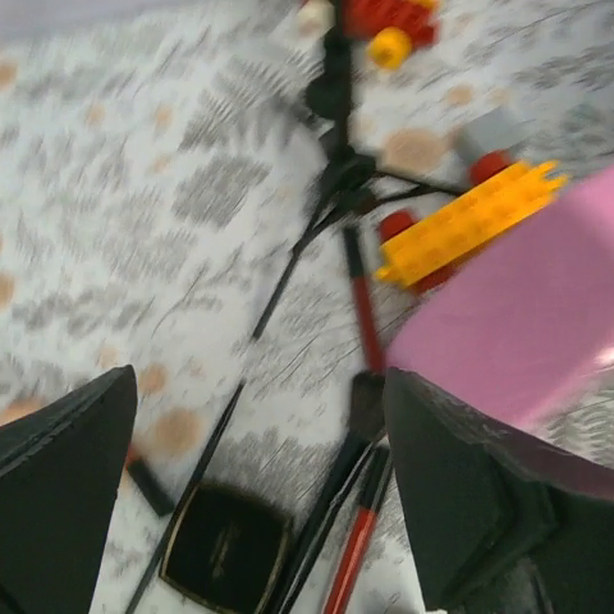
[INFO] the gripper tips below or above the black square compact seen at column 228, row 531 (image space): above
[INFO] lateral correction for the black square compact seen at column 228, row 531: left
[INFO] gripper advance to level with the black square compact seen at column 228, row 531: 2.4 centimeters
